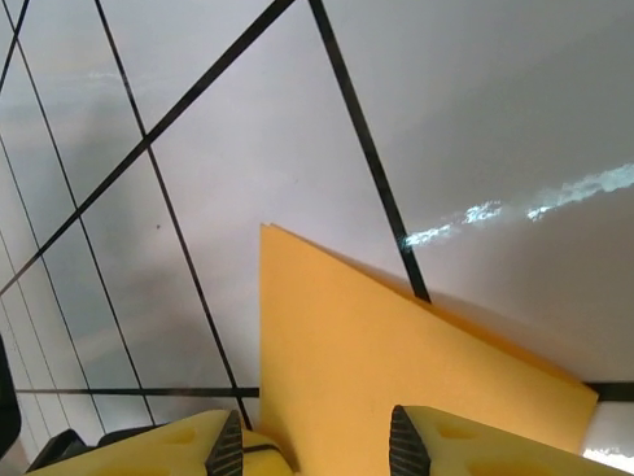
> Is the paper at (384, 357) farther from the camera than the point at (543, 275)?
Yes
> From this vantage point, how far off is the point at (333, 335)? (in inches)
5.6 in
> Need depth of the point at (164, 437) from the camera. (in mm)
77 mm
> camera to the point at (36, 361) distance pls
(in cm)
44.1 cm
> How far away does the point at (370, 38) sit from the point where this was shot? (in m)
0.109 m
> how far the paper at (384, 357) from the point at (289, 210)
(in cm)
4.7 cm
